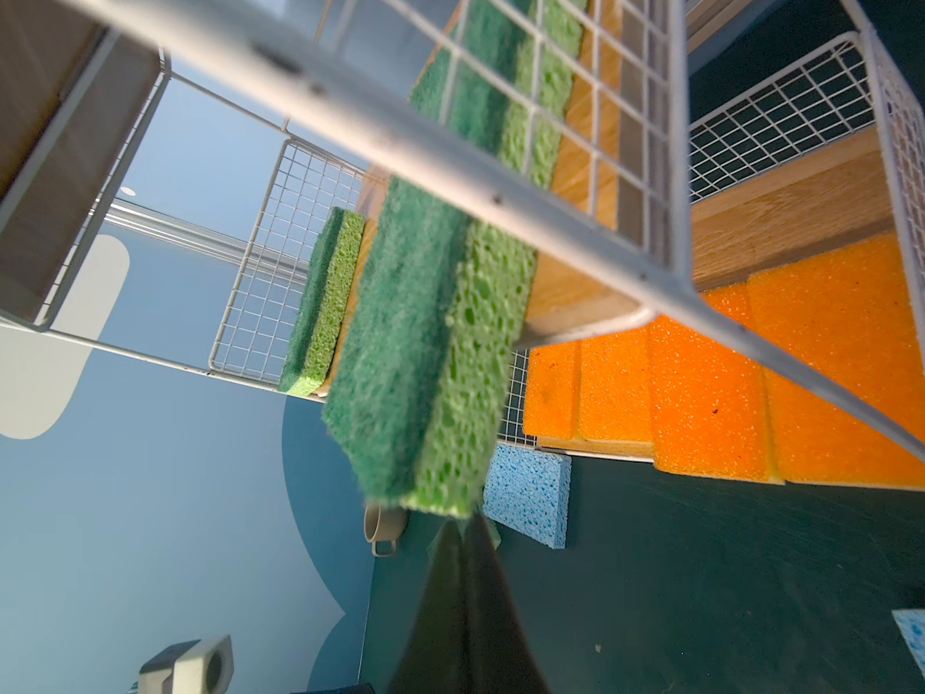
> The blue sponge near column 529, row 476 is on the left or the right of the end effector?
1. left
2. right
2
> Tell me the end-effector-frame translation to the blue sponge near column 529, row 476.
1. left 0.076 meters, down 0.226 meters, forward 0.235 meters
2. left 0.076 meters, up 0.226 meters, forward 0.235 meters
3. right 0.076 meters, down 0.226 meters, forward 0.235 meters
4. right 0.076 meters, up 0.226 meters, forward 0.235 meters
3
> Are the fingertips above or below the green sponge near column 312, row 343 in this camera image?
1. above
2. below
2
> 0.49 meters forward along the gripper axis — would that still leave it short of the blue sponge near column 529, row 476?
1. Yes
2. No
2
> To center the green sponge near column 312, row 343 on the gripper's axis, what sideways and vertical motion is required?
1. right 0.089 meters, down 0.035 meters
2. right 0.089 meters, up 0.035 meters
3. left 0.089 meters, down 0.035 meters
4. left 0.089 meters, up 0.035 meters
3
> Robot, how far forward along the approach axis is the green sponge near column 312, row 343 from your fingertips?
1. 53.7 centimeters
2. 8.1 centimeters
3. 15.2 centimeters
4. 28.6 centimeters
3
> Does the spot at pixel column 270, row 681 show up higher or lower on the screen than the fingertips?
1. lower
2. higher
1
